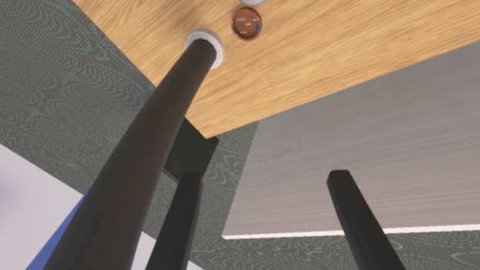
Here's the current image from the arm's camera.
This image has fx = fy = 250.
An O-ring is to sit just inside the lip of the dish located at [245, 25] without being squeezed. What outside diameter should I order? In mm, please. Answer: 54 millimetres
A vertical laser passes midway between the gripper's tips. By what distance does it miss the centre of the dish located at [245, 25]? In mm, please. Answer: 163 millimetres
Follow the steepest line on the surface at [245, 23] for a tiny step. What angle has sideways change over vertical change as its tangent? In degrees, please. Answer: 90 deg
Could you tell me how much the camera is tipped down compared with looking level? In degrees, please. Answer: 42 deg
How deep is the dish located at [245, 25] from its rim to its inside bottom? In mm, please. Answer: 12 millimetres
